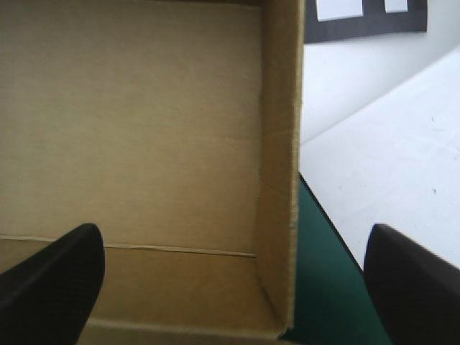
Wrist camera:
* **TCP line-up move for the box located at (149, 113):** 6 cm left, 1 cm up
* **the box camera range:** 26 cm
